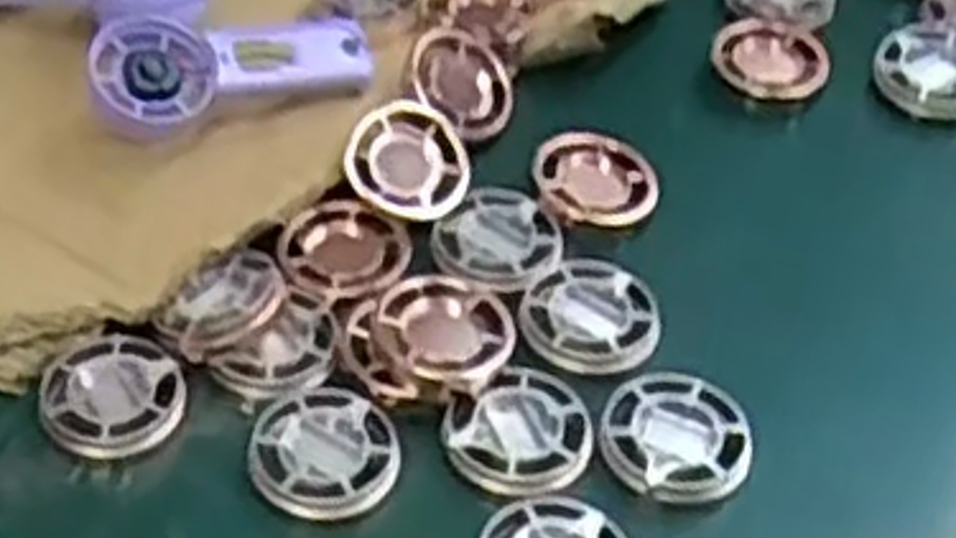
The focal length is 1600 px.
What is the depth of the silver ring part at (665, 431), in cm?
43.3
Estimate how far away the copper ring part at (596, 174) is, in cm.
50.6
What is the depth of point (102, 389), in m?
0.442
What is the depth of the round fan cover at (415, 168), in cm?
51.2
